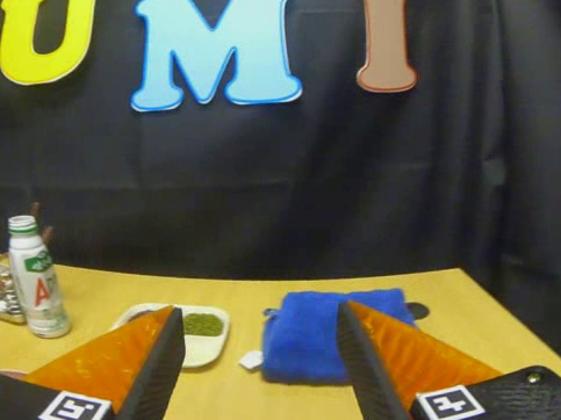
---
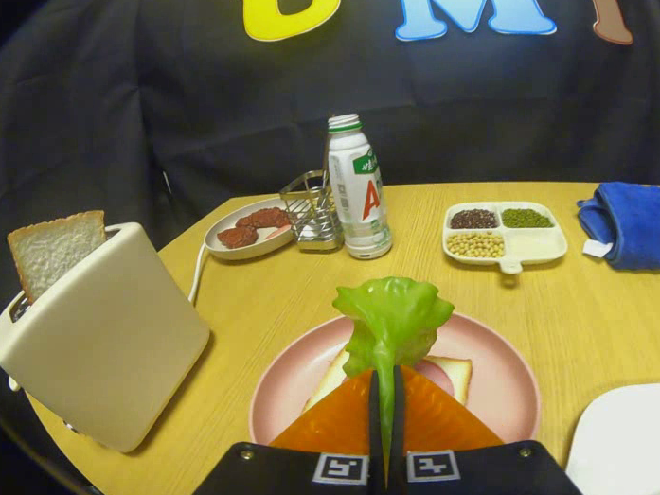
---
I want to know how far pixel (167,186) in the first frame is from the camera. 78.0 cm.
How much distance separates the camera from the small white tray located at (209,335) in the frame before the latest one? 46.0 cm.
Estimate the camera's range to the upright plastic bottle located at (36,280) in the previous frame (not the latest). 40.5 cm.
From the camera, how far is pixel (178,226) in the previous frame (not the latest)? 80.0 cm.
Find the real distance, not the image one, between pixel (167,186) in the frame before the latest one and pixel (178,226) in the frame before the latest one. 10.3 cm.
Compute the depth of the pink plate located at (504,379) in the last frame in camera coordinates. 17.8 cm.
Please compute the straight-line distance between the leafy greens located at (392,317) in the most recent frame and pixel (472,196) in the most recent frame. 43.9 cm.
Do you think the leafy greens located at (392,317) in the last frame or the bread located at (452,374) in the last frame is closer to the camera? The leafy greens.
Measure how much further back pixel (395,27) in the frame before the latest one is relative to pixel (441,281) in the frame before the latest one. 9.8 cm.
